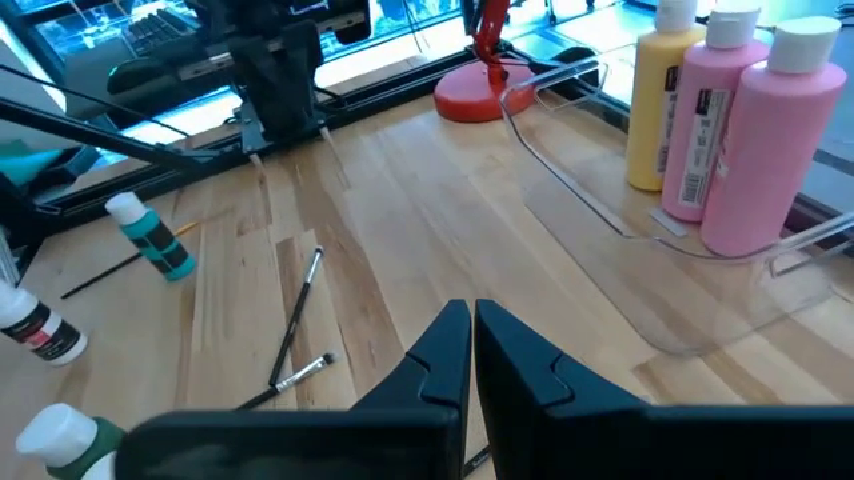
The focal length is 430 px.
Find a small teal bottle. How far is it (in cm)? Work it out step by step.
Pixel: (150, 234)
Edges: (116, 195), (185, 277)
Span in pixels = sqrt((185 - 116)^2 + (277 - 195)^2) = 107 px
Real span: about 10.4 cm
Depth = focal length * real span / span in pixels = 430 * 10.4 / 107 = 41.8 cm
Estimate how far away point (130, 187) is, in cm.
62.2
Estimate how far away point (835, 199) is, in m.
0.332
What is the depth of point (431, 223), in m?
0.442
